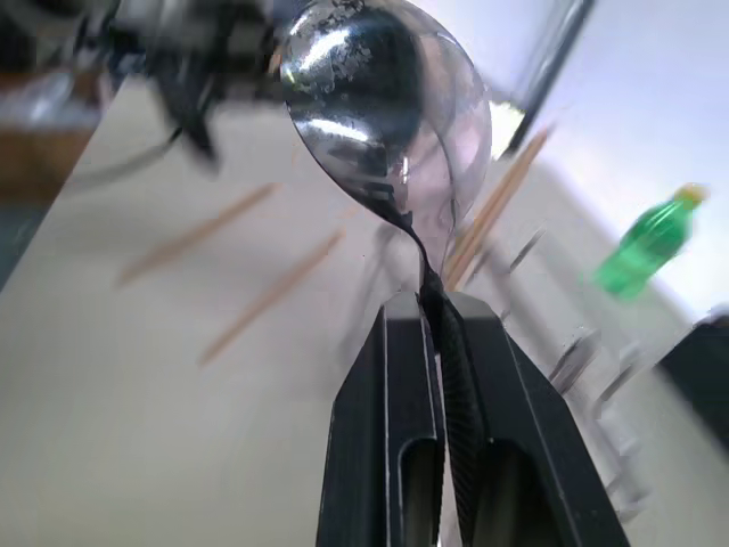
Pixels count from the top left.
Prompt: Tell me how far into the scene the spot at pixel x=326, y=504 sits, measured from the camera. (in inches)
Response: 2.2 inches

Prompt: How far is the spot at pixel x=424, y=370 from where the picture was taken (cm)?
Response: 6.7 centimetres

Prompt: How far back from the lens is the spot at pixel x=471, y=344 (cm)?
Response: 7.1 centimetres

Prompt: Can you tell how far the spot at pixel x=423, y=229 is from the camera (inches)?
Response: 4.0 inches

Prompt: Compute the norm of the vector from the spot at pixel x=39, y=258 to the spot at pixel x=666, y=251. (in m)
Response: 0.722 metres

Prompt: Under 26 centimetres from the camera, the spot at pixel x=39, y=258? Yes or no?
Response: no

